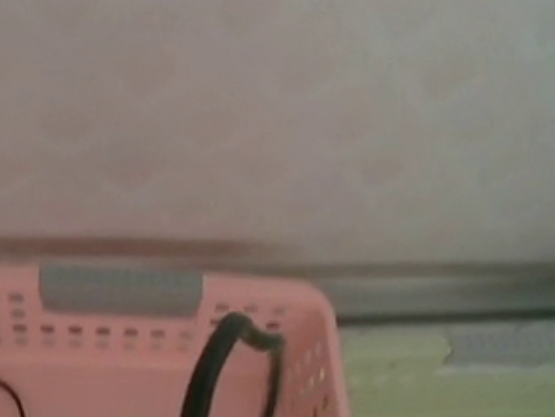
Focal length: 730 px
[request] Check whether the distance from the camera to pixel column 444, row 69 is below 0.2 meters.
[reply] No
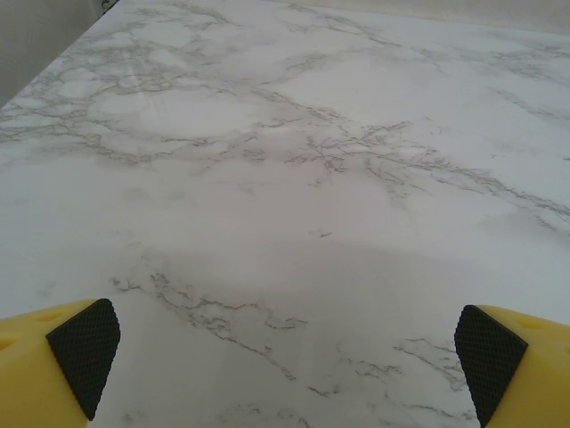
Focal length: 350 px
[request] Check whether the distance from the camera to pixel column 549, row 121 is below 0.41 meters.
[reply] Yes
